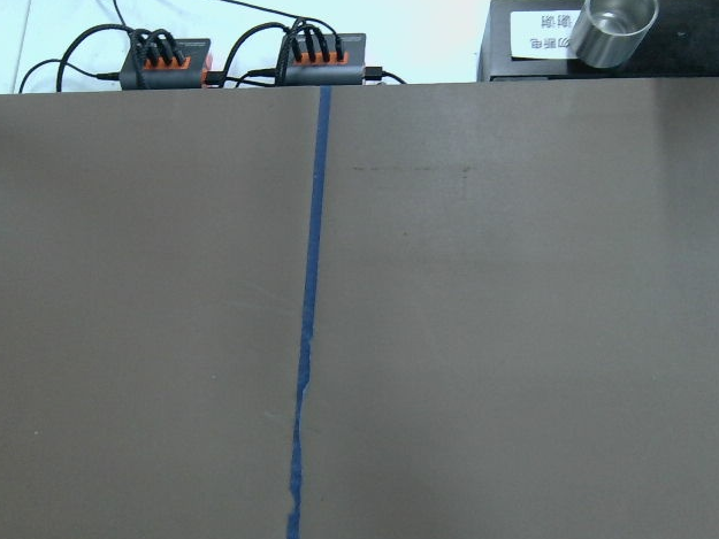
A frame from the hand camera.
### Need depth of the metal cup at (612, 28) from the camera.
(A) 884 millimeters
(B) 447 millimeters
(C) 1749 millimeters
B

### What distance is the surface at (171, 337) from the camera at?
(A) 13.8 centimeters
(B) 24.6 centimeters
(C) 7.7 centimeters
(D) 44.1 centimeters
D

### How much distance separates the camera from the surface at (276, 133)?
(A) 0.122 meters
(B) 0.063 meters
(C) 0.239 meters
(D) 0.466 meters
D

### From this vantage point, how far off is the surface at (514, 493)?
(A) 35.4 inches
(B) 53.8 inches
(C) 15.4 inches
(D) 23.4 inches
C

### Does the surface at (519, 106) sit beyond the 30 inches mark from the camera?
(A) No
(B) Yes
A

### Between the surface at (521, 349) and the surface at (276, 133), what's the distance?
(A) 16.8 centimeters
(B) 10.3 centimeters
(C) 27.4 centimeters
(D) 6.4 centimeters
C

